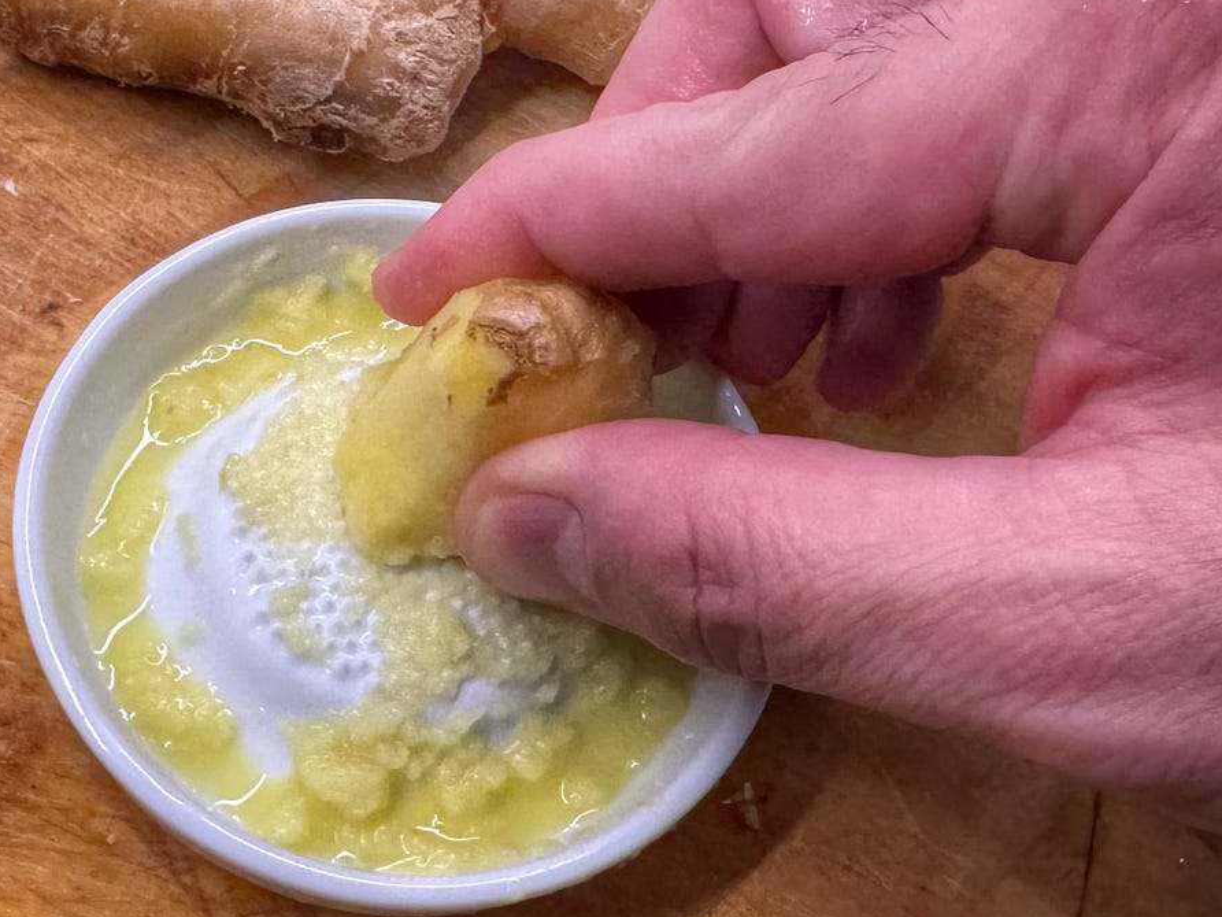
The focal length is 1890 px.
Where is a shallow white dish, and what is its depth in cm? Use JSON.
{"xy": [60, 607], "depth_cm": 23.2}
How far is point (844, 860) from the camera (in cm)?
24.4
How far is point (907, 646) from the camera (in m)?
0.19
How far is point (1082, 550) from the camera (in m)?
0.18
